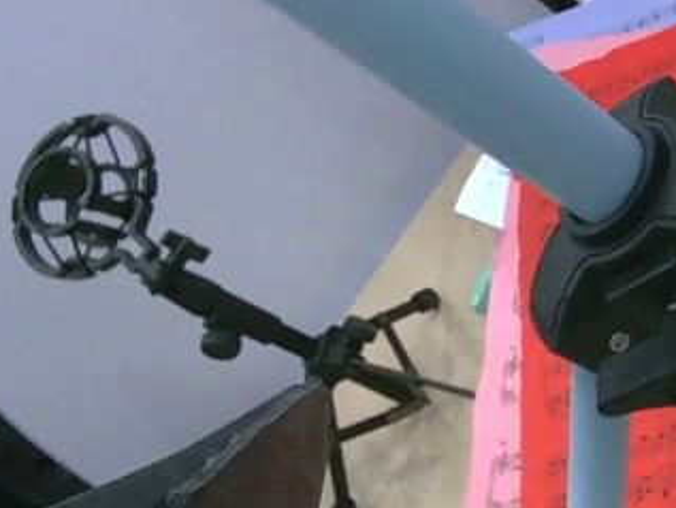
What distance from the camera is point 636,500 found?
381 millimetres

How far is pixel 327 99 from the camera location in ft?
2.442

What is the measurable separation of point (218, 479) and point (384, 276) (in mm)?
668

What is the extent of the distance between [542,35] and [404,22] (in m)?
0.428

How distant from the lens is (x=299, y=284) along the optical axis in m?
0.796

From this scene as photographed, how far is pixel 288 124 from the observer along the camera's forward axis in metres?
0.747

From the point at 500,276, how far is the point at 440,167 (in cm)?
29.9

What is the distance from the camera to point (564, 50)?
0.533m

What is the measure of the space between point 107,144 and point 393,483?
27.5 cm

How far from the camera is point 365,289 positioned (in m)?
0.800

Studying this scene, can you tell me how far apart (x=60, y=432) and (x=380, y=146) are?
0.333 m

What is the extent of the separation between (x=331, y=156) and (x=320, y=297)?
121 mm

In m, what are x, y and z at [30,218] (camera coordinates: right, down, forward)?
(-0.169, -0.022, 0.582)

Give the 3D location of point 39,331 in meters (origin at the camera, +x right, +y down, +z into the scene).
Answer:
(-0.216, 0.056, 0.771)

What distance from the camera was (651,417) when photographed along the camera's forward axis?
1.293ft

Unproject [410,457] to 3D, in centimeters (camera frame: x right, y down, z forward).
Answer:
(4.9, 13.1, 61.4)

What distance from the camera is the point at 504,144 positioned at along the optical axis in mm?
164

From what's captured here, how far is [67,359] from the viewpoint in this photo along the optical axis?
2.566 ft
